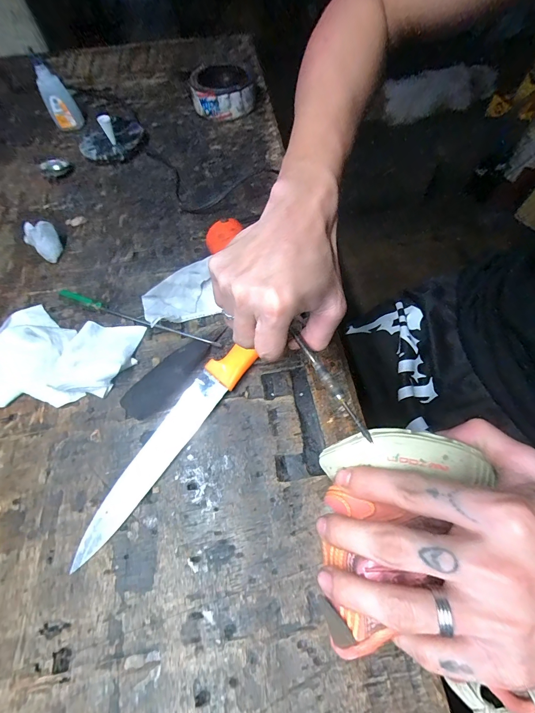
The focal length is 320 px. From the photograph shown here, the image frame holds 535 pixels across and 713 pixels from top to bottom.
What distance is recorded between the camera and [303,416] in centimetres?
30.2

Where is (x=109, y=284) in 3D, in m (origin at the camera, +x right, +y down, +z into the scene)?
(-0.190, -0.087, 0.383)

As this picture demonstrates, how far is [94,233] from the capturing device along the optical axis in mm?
423

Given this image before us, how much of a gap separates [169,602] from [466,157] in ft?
1.569

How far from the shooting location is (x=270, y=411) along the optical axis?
0.988 ft

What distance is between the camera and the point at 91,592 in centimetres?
24.0

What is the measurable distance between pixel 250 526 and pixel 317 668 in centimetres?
9.7

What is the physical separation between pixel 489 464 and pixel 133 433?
27.9cm

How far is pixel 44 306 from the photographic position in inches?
14.19

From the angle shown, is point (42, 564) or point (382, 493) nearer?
point (382, 493)

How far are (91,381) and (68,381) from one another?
0.84 inches

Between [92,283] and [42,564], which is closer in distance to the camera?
[42,564]

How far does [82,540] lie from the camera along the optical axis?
25.5 centimetres

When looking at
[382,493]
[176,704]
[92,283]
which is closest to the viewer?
[382,493]

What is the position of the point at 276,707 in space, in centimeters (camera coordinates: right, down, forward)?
(0.6, 22.9, 20.8)

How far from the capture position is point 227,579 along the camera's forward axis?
0.240 meters

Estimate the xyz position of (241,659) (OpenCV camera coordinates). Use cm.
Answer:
(-1.8, 20.8, 21.8)

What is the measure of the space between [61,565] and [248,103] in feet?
2.162

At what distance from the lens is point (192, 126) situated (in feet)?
1.737

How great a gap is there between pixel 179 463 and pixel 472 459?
22.3cm

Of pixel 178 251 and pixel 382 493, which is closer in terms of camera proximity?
pixel 382 493

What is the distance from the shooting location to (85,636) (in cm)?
22.8

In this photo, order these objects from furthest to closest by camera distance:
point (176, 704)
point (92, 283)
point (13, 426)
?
1. point (92, 283)
2. point (13, 426)
3. point (176, 704)
